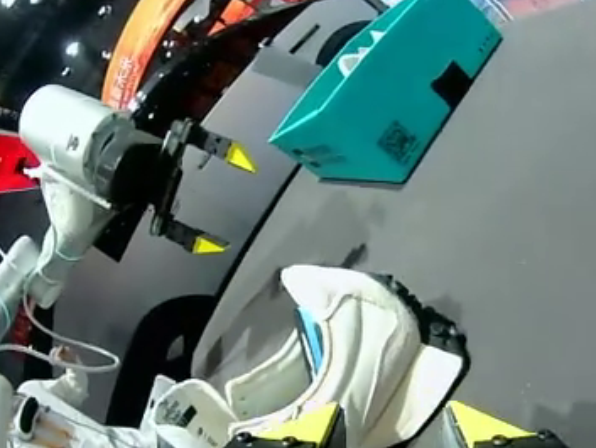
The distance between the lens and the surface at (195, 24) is 452 centimetres.
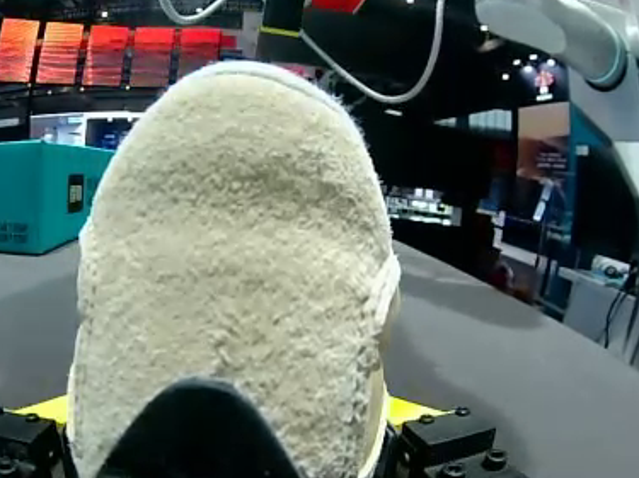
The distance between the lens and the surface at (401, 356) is 23 centimetres.
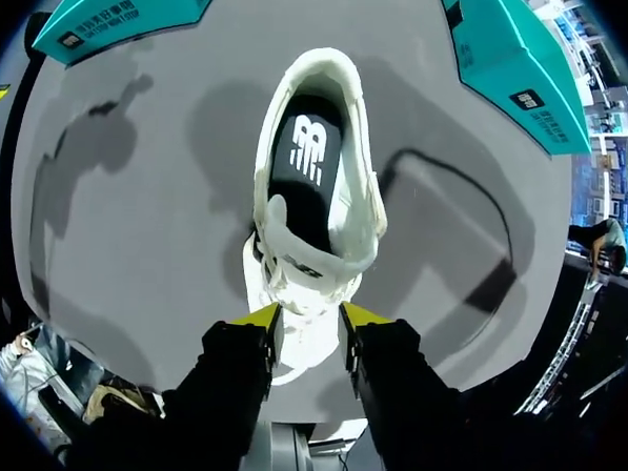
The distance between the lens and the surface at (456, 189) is 25 centimetres.
